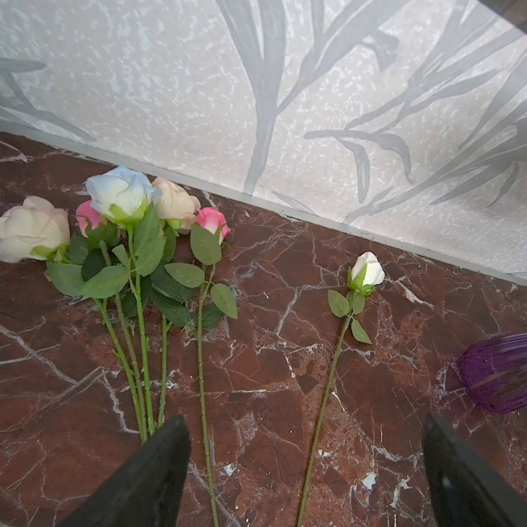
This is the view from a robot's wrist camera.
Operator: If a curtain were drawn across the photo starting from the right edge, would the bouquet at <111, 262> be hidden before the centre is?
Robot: no
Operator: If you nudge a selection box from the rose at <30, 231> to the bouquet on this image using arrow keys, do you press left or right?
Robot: right
